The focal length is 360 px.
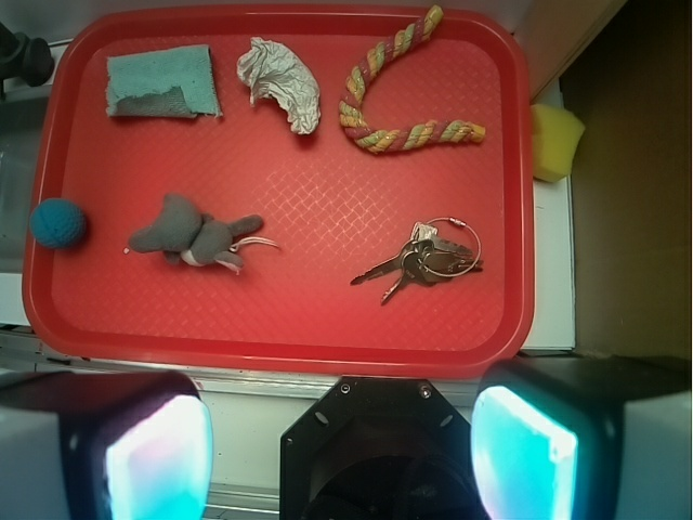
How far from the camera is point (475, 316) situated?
0.946ft

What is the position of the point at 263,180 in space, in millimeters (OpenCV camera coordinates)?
(-56, -72, 302)

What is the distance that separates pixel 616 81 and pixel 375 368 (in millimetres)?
282

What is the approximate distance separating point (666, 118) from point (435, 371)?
0.754 ft

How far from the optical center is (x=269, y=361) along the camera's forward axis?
0.910ft

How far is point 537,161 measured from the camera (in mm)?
293

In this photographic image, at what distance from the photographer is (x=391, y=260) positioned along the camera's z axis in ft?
0.964

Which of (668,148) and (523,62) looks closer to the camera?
(668,148)

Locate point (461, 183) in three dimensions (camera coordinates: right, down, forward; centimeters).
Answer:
(11.1, -6.9, 29.8)

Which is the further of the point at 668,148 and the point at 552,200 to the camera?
the point at 552,200

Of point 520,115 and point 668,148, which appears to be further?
point 520,115

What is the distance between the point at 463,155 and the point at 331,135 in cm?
11.4

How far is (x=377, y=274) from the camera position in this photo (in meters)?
0.293

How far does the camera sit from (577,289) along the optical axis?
11.69 inches

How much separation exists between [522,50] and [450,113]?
0.283 ft

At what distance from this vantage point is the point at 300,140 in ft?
0.997

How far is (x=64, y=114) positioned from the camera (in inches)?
11.99

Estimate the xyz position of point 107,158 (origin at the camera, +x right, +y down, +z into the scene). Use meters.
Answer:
(-0.198, -0.095, 0.308)

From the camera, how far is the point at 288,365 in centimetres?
27.8

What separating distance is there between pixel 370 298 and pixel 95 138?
28.4 cm

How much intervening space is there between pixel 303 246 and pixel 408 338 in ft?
0.374
